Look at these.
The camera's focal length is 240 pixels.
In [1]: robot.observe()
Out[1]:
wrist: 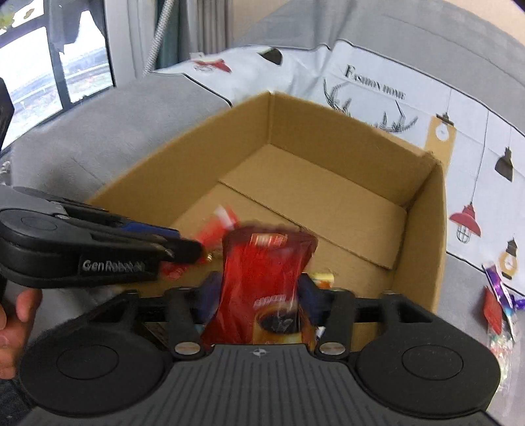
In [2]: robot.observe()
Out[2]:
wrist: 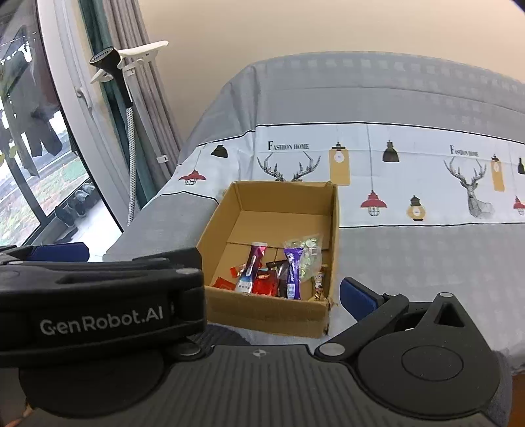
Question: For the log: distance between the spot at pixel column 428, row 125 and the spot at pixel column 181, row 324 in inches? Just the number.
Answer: 33.7

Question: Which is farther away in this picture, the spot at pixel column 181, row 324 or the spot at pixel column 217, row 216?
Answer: spot at pixel column 217, row 216

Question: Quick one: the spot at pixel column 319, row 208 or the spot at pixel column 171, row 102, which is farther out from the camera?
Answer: spot at pixel column 171, row 102

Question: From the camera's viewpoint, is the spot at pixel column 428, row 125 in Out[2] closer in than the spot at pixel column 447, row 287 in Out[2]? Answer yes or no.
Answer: no

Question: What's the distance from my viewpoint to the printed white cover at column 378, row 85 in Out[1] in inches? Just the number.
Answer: 14.9

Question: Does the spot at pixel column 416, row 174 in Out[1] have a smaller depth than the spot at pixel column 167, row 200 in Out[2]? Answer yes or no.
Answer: yes

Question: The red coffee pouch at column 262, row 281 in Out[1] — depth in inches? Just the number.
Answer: 5.1

